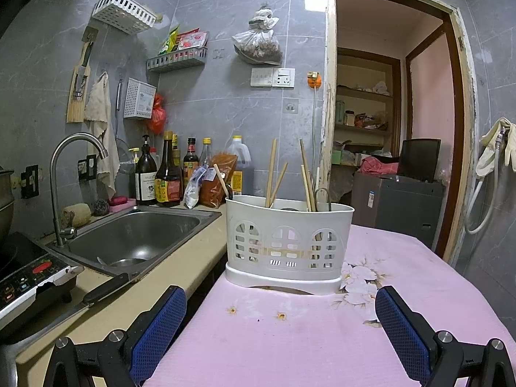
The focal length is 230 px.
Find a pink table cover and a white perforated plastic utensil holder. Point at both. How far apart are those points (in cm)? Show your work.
Pink table cover: pixel (266, 370), depth ≈ 18.6 cm
White perforated plastic utensil holder: pixel (276, 247), depth ≈ 30.7 cm
Difference across the image ≈ 11.2 cm
Depth difference = 30.7 − 18.6 = 12.1 cm
Total distance = √(difference across the image² + depth difference²) = √(11.2² + 12.1²) = 16.5 cm
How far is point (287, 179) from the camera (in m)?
0.863
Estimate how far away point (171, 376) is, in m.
0.161
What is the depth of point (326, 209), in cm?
35.0
